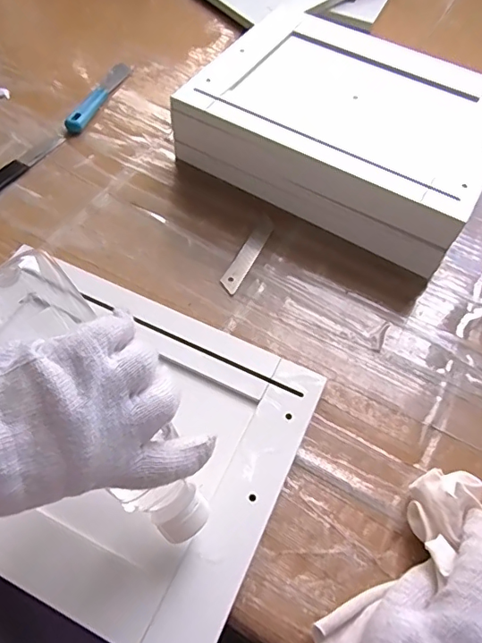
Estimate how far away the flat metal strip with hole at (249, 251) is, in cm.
47.0
